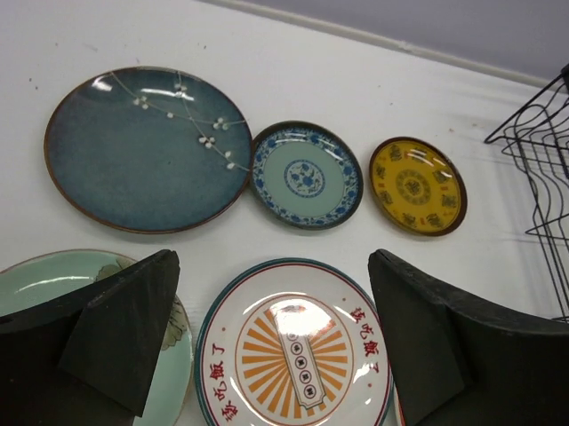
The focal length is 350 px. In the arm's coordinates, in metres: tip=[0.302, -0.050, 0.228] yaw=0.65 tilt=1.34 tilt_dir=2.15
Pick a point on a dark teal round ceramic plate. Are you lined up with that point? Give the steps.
Dark teal round ceramic plate: at (148, 146)
Where the gripper would land if it went straight down: (224, 324)
Gap right in the image: about -0.097 m
Gap up in the image: about 0.190 m
Image right, in the arm's axes = (cos(yaw), sin(yaw)) = (cos(0.65), sin(0.65)) = (0.796, 0.605)
Image up, in the arm's axes = (-sin(yaw), cos(yaw)) = (-0.605, 0.796)
Move = gap right * image right + gap up * image up = -0.097 * (0.796, 0.605) + 0.190 * (-0.605, 0.796) = (-0.192, 0.093) m
New position = tip + move = (0.302, -0.050) + (-0.192, 0.093) = (0.110, 0.043) m
Distance to move = sqrt((-0.192)^2 + 0.093^2) = 0.213 m
Lined up (within 0.02 m)? 0.213 >= 0.02, so no
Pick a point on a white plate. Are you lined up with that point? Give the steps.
White plate: at (291, 346)
Where the gripper would land if it went straight down: (224, 324)
Gap right in the image: about 0.069 m
Gap up in the image: about -0.018 m
Image right, in the arm's axes = (cos(yaw), sin(yaw)) = (cos(0.65), sin(0.65)) = (0.796, 0.605)
Image up, in the arm's axes = (-sin(yaw), cos(yaw)) = (-0.605, 0.796)
Move = gap right * image right + gap up * image up = 0.069 * (0.796, 0.605) + (-0.018) * (-0.605, 0.796) = (0.066, 0.027) m
New position = tip + move = (0.302, -0.050) + (0.066, 0.027) = (0.368, -0.023) m
Distance to move = sqrt(0.066^2 + 0.027^2) = 0.071 m
Lined up (within 0.02 m)? 0.071 >= 0.02, so no
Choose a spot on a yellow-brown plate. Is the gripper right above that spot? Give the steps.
Yellow-brown plate: at (420, 191)
Where the gripper would land if it went straight down: (224, 324)
Gap right in the image: about 0.256 m
Gap up in the image: about 0.186 m
Image right, in the arm's axes = (cos(yaw), sin(yaw)) = (cos(0.65), sin(0.65)) = (0.796, 0.605)
Image up, in the arm's axes = (-sin(yaw), cos(yaw)) = (-0.605, 0.796)
Move = gap right * image right + gap up * image up = 0.256 * (0.796, 0.605) + 0.186 * (-0.605, 0.796) = (0.091, 0.303) m
New position = tip + move = (0.302, -0.050) + (0.091, 0.303) = (0.393, 0.253) m
Distance to move = sqrt(0.091^2 + 0.303^2) = 0.316 m
Lined up (within 0.02 m)? 0.316 >= 0.02, so no
